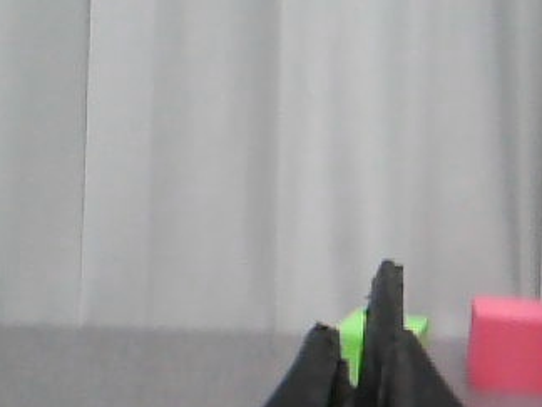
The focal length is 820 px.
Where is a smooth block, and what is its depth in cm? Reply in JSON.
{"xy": [511, 337], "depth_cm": 65.9}
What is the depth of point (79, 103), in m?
0.76
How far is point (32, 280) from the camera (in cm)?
77.3
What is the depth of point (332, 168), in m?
0.78
